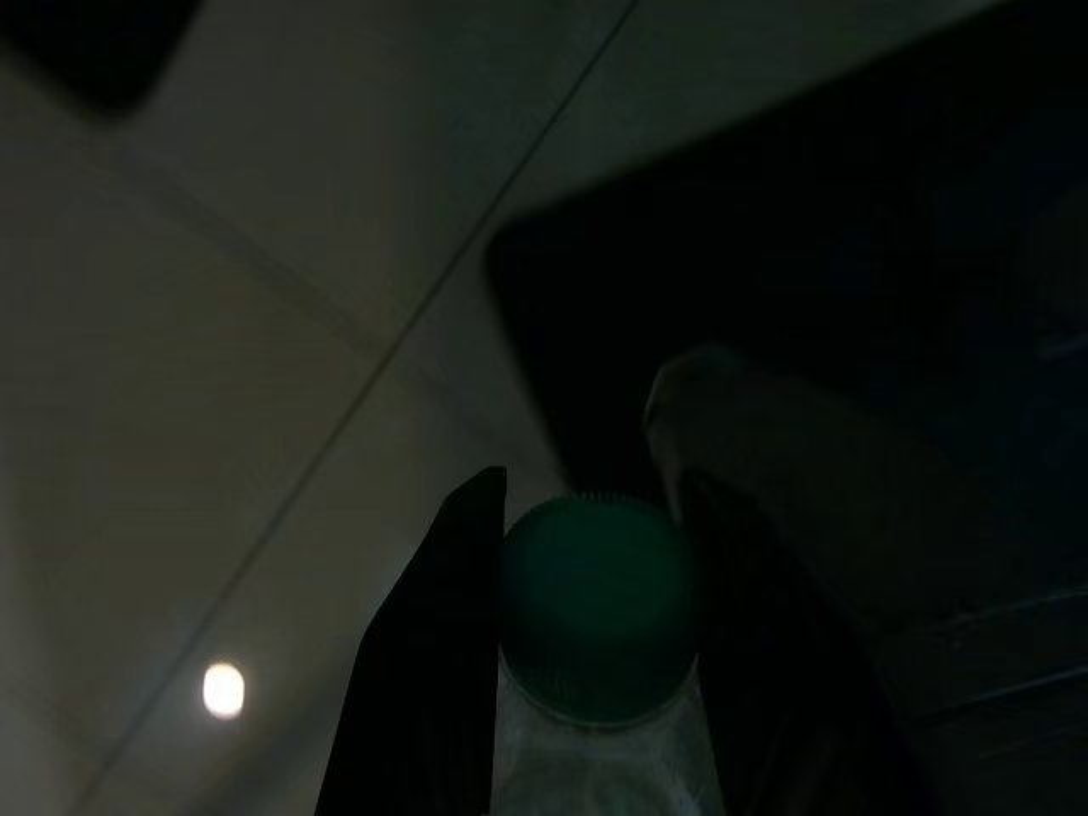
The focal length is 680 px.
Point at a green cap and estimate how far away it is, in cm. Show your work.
Position in the image: (599, 621)
Opposite edges: (596, 722), (602, 498)
Span in pixels = √((602 − 596)² + (722 − 498)²) = 224 px
Real span ≈ 2.9 cm
Distance = focal length × real span / span in pixels = 680 × 2.9 / 224 = 8.8 cm
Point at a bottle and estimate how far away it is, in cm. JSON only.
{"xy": [624, 573], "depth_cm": 8.6}
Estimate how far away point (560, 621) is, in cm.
8.4
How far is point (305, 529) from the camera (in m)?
0.622
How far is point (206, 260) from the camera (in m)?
0.558
